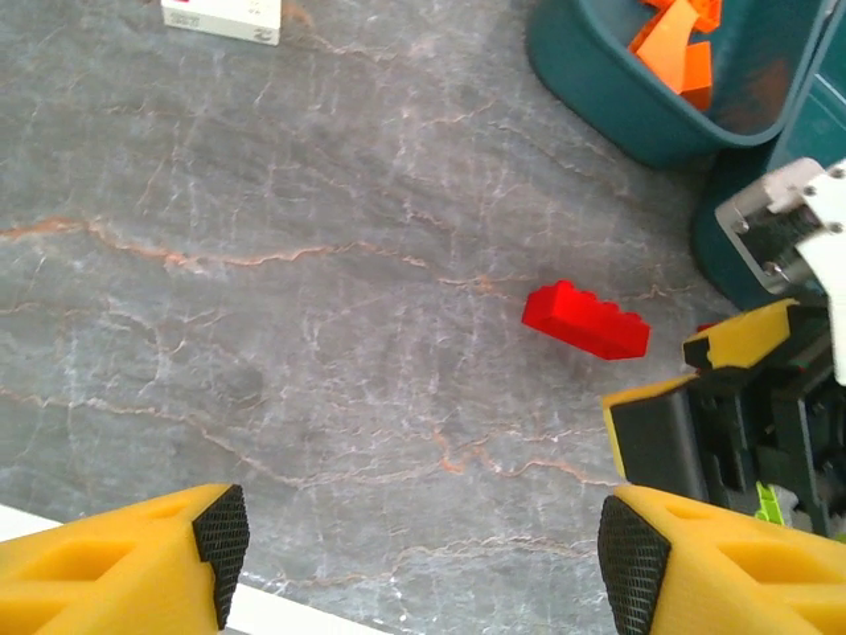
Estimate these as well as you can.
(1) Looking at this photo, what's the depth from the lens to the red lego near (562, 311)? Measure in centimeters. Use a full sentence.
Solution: The red lego near (562, 311) appears at a camera distance of 27.4 centimeters.
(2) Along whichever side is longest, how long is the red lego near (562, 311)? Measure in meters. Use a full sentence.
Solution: Lengthwise, the red lego near (562, 311) comes in at around 0.071 meters.
